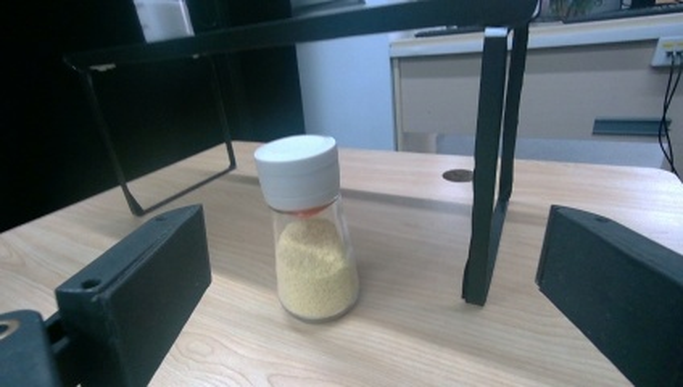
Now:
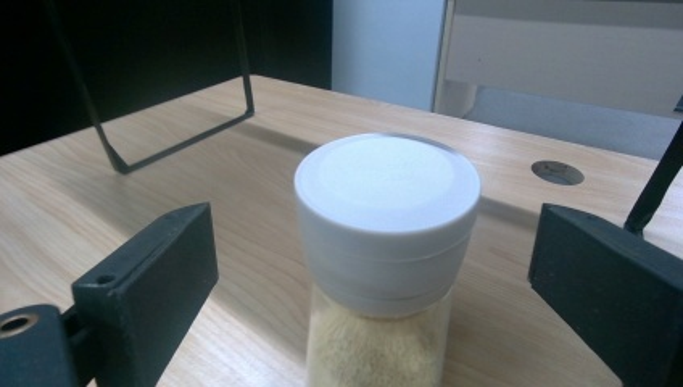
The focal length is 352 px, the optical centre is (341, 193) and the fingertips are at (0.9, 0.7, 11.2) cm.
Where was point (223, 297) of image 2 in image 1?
[222, 272]
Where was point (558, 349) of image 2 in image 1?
[440, 266]
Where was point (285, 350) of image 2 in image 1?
[265, 290]
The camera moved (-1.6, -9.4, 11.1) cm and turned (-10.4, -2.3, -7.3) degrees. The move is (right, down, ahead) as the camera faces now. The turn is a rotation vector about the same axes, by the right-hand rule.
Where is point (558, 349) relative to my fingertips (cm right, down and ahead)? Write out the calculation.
Match in image 1: (440, 266)
Lens distortion: small
With the camera's turn undone = (440, 266) rotated by (10.4, 2.3, 7.3) degrees = (447, 214)
Parallax in y = 214 - 349 = -135 px
Pixels from centre = 214 - 193 = 21 px
Depth = (focal length * move down - pixels from centre * move ahead) / parallax = (352 * (-9.4) - 21 * 11.1) / (-135) = (-3308.8 - 233.1) / (-135) = -3541.9 / (-135) = 26.2 cm
Right of the camera ~ 16.3 cm
Down from the camera ~ 11.7 cm
Offset = (right, down, depth) - fingertips = (16.3, 11.7, 26.2) - (0.9, 0.7, 11.2) = (15.4, 11.0, 15.0) cm
Between the fingers? no
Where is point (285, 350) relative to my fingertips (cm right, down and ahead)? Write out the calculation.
Match in image 1: (265, 290)
Lens distortion: small
With the camera's turn undone = (265, 290) rotated by (10.4, 2.3, 7.3) degrees = (274, 214)
Parallax in y = 214 - 350 = -136 px
Pixels from centre = 214 - 193 = 21 px
Depth = (focal length * move down - pixels from centre * move ahead) / parallax = (352 * (-9.4) - 21 * 11.1) / (-136) = (-3308.8 - 233.1) / (-136) = -3541.9 / (-136) = 26.0 cm
Right of the camera = (x - centre x) * depth / focal length = (285 - 341) * 26.0 / 352 = -4.1 cm
Down from the camera = (y - centre y) * depth / focal length = (350 - 193) * 26.0 / 352 = 11.6 cm
Offset = (right, down, depth) - fingertips = (-4.1, 11.6, 26.0) - (0.9, 0.7, 11.2) = (-5.0, 10.9, 14.8) cm
Between the fingers? no
